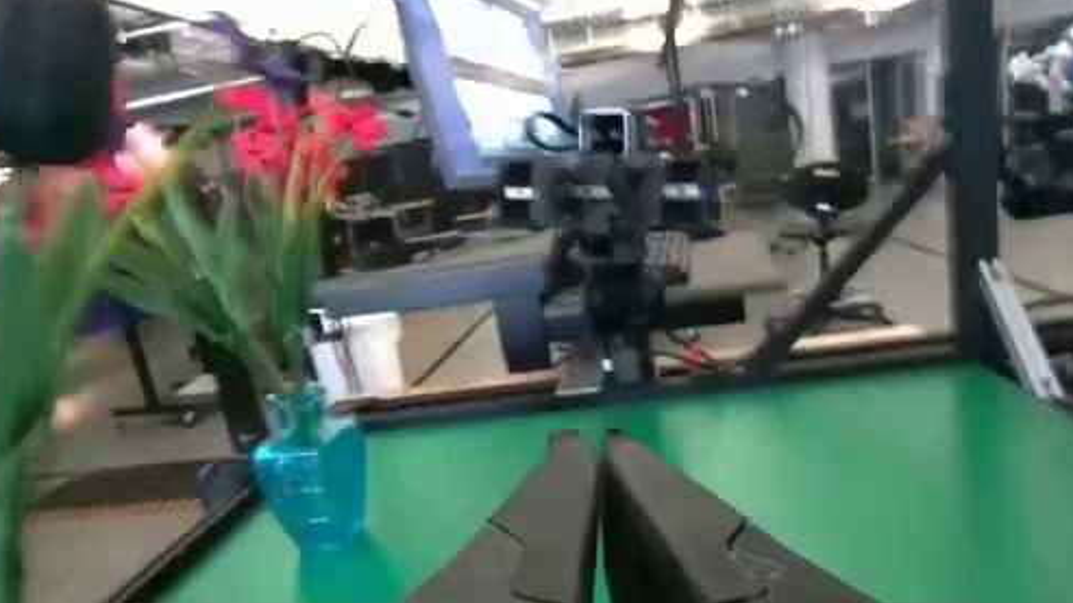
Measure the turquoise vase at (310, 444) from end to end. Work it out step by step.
True span ≈ 13.2 cm
Edge pixels: (310, 384), (310, 551)
Apparent span = 551 - 384 = 167 px
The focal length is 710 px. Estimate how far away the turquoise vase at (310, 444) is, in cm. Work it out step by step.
Depth = focal length · true span / apparent span = 710 · 13.2 / 167 = 56.1 cm
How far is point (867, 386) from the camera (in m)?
0.709
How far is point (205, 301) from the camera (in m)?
0.501
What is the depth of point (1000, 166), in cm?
68.7
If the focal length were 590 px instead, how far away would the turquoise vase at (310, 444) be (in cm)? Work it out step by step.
Depth = focal length · true span / apparent span = 590 · 13.2 / 167 = 46.6 cm
